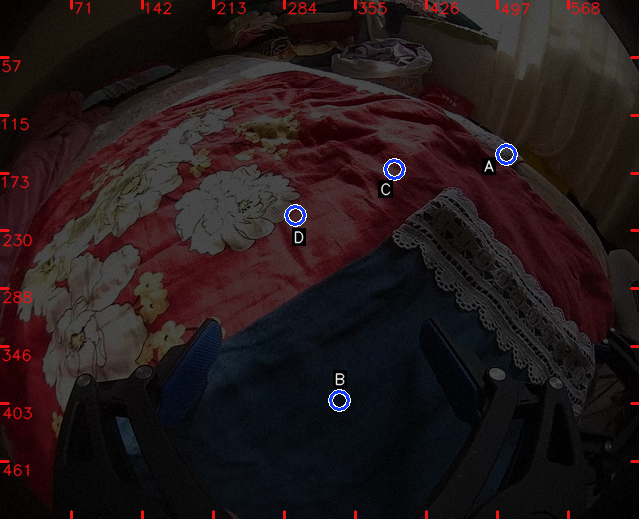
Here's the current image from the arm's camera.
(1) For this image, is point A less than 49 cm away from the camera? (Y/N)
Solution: Y
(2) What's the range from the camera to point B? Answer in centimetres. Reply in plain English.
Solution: The camera is separated from point B by 10.3 cm.
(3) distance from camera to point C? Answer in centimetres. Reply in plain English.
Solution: The distance from the camera to point C is 20.0 cm.
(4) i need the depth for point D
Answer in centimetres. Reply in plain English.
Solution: Along the camera's viewing axis, point D is 19.3 cm out.
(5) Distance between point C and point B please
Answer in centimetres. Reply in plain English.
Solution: The straight-line distance between point C and point B is 18.3 cm.
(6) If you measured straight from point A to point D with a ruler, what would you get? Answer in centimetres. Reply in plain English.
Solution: distance from point A to point D is roughly 31.0 cm
